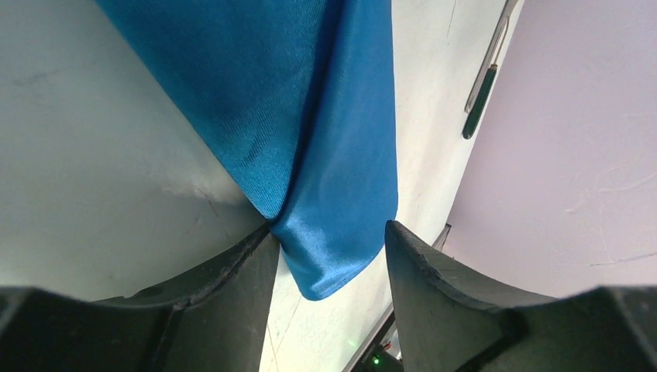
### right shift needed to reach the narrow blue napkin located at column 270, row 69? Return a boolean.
False

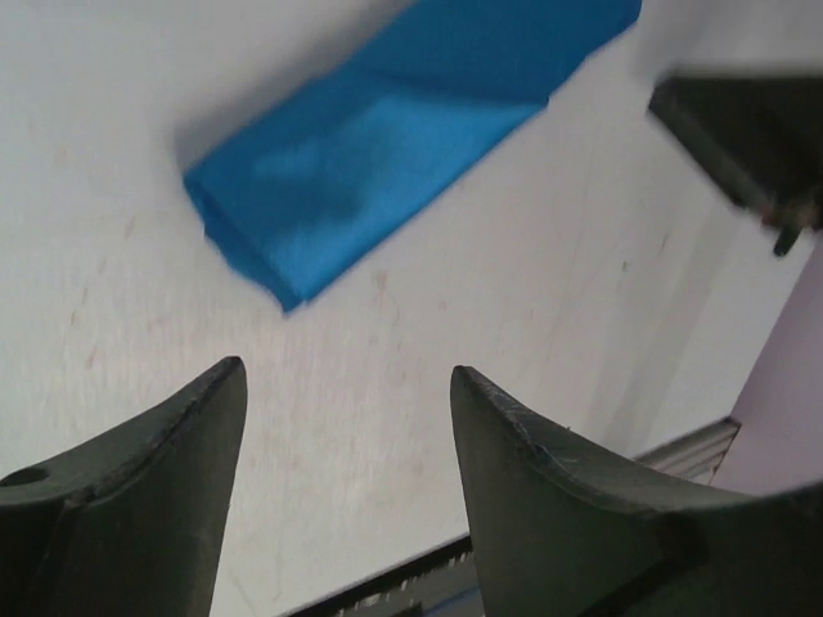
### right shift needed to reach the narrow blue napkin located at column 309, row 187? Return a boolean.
False

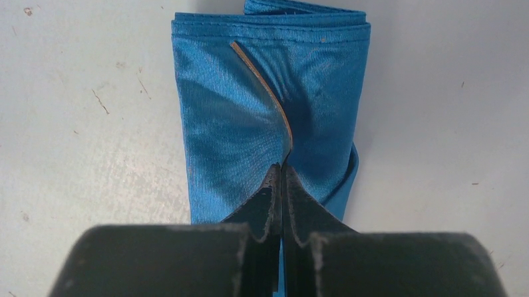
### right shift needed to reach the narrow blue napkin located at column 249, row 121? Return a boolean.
False

